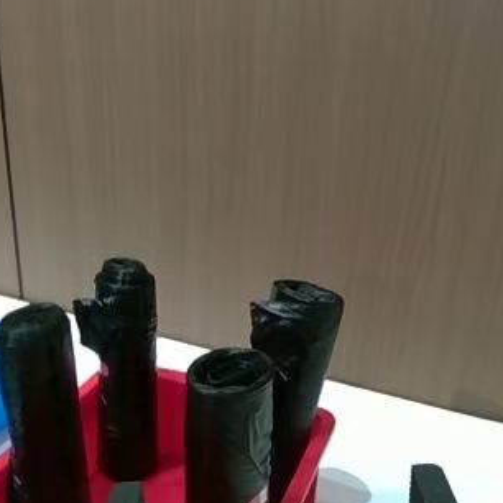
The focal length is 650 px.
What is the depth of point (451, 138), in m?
0.511
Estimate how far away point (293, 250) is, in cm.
59.9
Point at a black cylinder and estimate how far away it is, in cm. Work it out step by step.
Pixel: (227, 380)
Opposite edges: (187, 490), (269, 492)
Span in the image = √((269 - 187)² + (492 - 490)²) = 82 px
True span ≈ 4.2 cm
Depth = focal length × true span / span in the image = 650 × 4.2 / 82 = 33.3 cm
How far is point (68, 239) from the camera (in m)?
0.694
